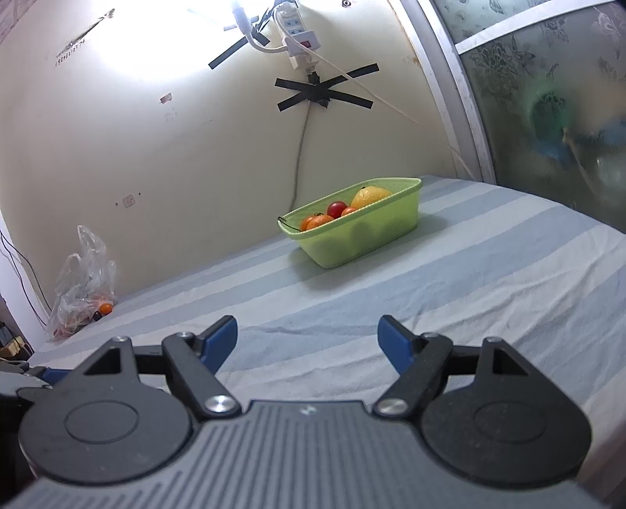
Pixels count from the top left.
The wall at x=156, y=156 has a depth from the camera of 0.56 m.
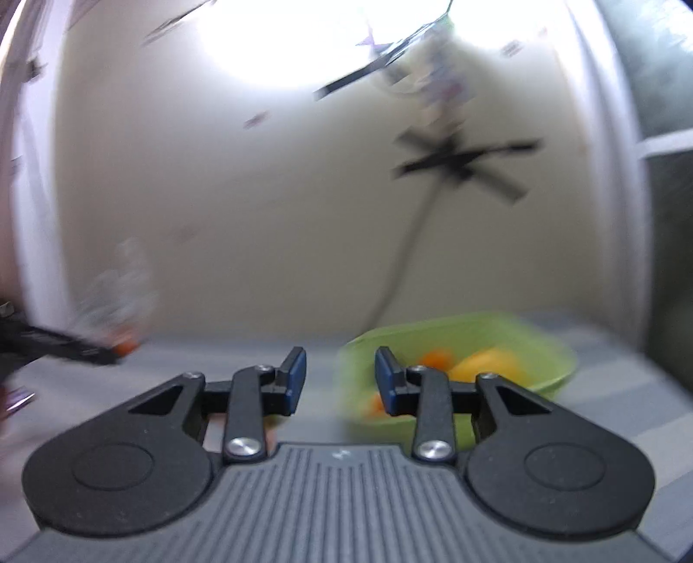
The green basket at x=546, y=347 has a depth from the camera of 0.21 m.
